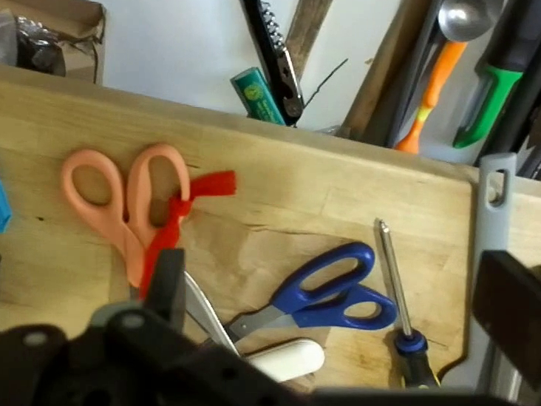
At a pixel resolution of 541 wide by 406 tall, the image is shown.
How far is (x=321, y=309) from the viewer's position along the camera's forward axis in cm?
39.0

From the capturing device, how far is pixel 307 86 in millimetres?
515

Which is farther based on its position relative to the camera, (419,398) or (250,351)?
(250,351)

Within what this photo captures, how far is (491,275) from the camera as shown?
155mm

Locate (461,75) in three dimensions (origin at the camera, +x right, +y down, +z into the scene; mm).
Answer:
(166, -111, 493)

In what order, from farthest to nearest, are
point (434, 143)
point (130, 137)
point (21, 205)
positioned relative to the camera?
point (434, 143) → point (21, 205) → point (130, 137)

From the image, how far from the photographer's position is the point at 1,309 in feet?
1.36

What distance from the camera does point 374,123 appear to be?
1.709 feet

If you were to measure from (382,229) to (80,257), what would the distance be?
0.696ft

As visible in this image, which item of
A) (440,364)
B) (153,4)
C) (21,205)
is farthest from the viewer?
(153,4)

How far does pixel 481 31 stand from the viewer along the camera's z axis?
17.26 inches

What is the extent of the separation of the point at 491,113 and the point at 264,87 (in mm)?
202

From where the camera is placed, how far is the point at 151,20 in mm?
486

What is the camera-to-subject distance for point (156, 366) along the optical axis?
0.313 ft

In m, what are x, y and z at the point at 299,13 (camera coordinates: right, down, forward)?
(0.025, -0.165, 0.479)

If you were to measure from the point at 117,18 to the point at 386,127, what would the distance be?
26.6 centimetres

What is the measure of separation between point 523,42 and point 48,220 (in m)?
0.40

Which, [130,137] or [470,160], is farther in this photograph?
[470,160]

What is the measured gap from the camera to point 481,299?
16.2cm

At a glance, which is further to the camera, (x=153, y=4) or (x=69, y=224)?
(x=153, y=4)

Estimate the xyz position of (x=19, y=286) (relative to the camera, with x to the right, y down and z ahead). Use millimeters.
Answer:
(-193, 64, 401)

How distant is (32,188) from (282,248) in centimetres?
17.4

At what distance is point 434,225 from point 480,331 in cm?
9.7
